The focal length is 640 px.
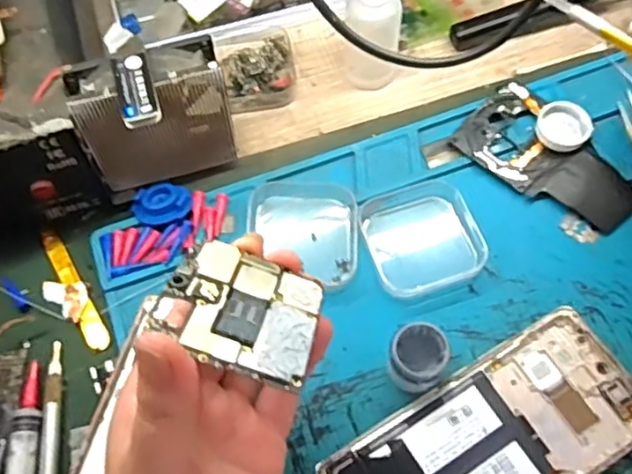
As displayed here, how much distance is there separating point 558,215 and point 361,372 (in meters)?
0.151

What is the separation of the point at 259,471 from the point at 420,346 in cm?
11.4

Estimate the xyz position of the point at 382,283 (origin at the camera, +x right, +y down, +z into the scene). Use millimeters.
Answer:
(37, 26, 358)

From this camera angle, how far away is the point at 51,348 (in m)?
0.352

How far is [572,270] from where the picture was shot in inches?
14.38

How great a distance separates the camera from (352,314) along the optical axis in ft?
1.162

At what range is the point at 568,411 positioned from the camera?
32.7 cm

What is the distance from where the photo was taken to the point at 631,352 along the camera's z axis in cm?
34.3

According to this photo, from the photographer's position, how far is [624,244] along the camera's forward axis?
37.0cm

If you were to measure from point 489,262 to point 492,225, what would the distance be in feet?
0.077

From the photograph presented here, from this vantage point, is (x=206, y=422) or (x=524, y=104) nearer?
(x=206, y=422)

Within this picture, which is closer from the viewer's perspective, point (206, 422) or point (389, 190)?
point (206, 422)

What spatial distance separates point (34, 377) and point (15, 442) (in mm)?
34

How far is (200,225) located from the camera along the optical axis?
1.234 ft

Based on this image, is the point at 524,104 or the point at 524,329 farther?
the point at 524,104

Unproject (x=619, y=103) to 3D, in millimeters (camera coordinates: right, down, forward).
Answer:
(193, -85, 406)

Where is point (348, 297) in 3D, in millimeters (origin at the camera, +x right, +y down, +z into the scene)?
(18, 34, 357)

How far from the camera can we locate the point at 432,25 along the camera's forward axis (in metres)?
0.452

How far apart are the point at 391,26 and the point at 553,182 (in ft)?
0.444

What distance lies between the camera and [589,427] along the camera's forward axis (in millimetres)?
323

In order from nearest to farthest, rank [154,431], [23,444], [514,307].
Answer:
1. [154,431]
2. [23,444]
3. [514,307]

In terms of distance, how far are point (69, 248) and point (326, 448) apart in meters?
0.192

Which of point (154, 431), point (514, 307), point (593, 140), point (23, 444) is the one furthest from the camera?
point (593, 140)
